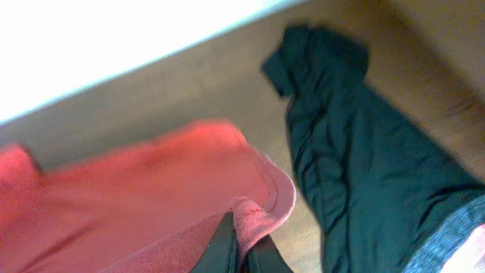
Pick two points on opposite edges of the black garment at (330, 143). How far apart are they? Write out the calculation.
Real span ≈ 43.3 cm
Edges: (264, 66), (420, 247)
Span in pixels = √((420 − 264)² + (247 − 66)²) = 239 px
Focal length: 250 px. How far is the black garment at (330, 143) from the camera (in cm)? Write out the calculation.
Depth = focal length × real span / span in pixels = 250 × 43.3 / 239 = 45.3 cm
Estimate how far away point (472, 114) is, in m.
0.46
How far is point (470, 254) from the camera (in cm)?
37.4
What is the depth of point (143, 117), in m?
0.53
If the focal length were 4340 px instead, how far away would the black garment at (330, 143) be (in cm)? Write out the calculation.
Depth = focal length × real span / span in pixels = 4340 × 43.3 / 239 = 786.3 cm
